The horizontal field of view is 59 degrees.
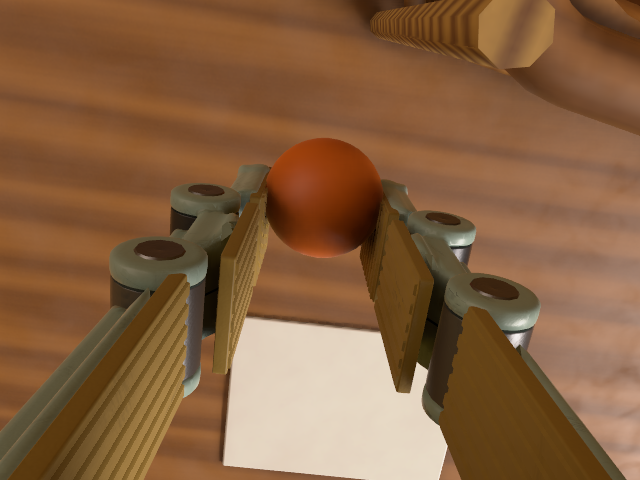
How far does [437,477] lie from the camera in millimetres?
472

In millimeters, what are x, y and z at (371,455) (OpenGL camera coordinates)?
(42, -175, -464)

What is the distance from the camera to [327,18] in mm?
350

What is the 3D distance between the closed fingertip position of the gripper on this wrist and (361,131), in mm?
190

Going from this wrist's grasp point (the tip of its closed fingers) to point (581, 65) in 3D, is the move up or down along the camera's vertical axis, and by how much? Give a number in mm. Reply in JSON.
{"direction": "up", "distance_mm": 40}

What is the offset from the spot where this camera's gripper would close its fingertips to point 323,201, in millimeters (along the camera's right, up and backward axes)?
(2, 10, 20)

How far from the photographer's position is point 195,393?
1.466ft

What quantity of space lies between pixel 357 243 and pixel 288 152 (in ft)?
0.126

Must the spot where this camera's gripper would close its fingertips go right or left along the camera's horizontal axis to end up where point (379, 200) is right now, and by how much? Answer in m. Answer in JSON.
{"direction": "right", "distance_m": 0.020}

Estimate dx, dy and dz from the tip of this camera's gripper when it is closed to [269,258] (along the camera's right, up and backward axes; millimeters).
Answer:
(-36, -15, -206)

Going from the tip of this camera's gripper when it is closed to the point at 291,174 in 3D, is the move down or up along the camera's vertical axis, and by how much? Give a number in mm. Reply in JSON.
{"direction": "up", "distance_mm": 19}

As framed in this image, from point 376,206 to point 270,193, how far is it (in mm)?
35

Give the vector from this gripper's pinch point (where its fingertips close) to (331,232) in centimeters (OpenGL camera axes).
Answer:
(0.4, 0.0, 1.6)

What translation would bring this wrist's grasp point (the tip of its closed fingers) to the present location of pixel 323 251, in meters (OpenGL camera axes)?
(0.002, -0.006, 0.009)

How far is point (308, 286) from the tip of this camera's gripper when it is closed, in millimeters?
217

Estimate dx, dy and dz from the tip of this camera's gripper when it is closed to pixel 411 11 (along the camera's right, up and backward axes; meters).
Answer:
(0.033, 0.080, -0.005)

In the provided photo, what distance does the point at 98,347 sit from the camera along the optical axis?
9.0cm

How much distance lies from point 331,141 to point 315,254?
3.8 cm

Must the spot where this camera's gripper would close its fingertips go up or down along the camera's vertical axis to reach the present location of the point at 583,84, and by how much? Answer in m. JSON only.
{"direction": "up", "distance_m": 0.036}

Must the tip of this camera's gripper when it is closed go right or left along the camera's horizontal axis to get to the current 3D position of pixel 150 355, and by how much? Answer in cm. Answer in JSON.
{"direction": "left", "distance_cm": 2.9}
